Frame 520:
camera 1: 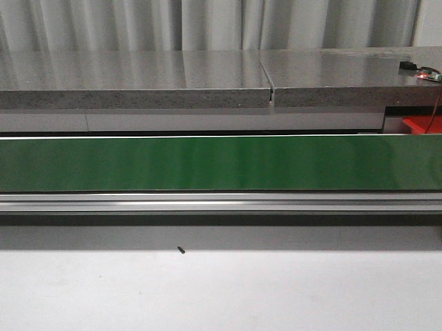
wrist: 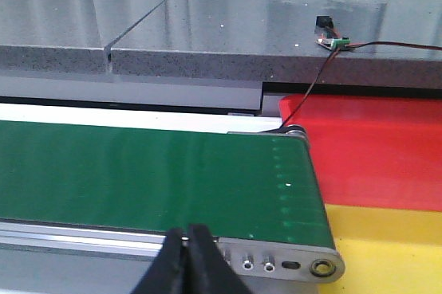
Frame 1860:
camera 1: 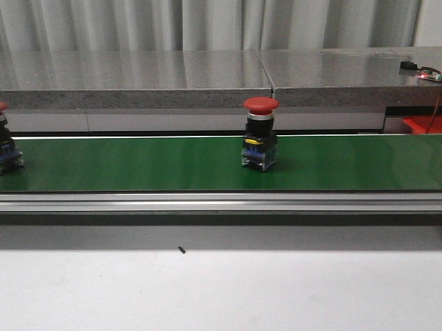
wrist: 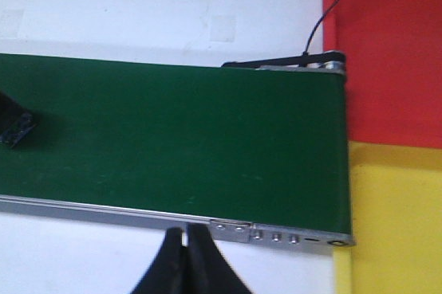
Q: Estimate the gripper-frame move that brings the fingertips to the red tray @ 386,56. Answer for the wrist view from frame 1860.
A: Looks like 22.0 cm to the right, 1.3 cm up and 35.5 cm forward.
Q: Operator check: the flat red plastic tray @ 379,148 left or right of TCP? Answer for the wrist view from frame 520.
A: Right, as far as I can tell.
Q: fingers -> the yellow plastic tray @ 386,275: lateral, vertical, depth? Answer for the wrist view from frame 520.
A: Should be 15.7 cm to the right, 13.4 cm down and 16.5 cm forward.
